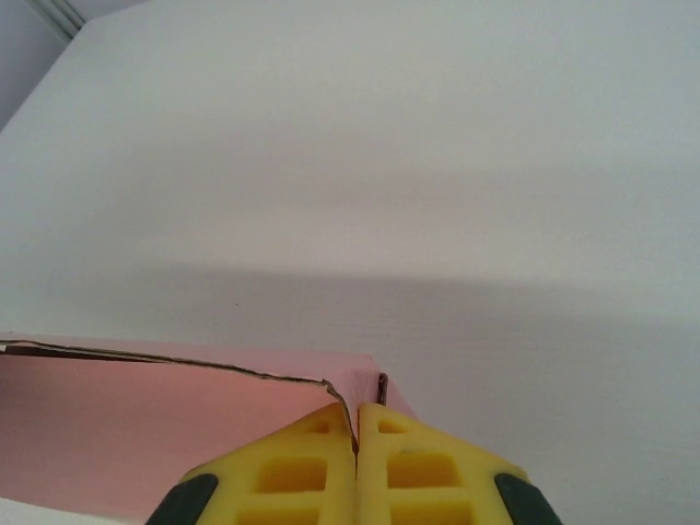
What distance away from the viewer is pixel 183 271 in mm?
296

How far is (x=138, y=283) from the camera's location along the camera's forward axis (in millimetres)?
307

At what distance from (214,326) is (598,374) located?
0.206m

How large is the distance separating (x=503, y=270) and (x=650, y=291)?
6.2 cm

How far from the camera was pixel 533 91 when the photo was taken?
26.2 cm

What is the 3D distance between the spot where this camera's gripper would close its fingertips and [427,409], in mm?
110

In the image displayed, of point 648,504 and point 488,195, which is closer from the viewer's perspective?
point 648,504

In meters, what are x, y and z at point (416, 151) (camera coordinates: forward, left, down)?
(0.272, -0.041, -0.071)

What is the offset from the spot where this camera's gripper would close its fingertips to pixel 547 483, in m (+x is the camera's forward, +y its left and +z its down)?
(0.070, -0.075, 0.050)

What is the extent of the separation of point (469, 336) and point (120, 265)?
265mm

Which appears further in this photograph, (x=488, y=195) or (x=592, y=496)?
(x=488, y=195)

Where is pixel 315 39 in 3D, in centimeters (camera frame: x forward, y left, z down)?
(38.1, 3.3, -19.9)

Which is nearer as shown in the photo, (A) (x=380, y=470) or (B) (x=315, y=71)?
(A) (x=380, y=470)

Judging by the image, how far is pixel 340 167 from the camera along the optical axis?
29.0 cm

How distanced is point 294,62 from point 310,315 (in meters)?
0.247

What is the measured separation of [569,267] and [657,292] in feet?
0.119

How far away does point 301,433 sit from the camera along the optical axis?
0.253 ft

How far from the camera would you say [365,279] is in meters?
0.239

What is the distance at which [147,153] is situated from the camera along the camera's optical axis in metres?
0.391

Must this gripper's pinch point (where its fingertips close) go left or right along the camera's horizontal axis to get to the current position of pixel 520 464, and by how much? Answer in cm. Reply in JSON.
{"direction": "right", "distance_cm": 6.6}

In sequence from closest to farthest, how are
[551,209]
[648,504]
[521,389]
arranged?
[648,504] → [521,389] → [551,209]

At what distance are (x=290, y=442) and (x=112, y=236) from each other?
0.336m

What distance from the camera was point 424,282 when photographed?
225mm

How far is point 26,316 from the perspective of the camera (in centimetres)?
33.7

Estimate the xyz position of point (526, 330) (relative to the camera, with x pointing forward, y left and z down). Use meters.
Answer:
(0.194, -0.080, 0.031)

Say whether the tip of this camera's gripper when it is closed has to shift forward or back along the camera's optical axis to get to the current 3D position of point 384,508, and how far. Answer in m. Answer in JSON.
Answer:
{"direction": "back", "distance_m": 0.037}

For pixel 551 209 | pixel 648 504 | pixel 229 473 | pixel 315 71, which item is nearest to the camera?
pixel 229 473
